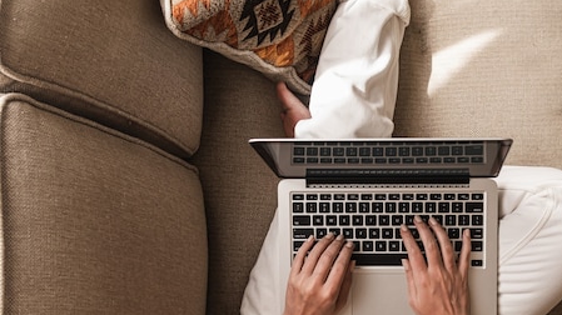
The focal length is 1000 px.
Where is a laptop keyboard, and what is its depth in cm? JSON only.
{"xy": [387, 219], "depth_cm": 138.8}
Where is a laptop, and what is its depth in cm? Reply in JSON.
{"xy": [382, 208], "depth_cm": 138.5}
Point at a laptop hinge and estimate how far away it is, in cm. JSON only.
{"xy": [387, 176], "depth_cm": 138.1}
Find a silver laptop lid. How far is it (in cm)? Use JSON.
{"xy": [384, 158], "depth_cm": 134.2}
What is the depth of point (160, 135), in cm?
140.5
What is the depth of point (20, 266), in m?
1.167
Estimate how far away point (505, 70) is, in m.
1.516
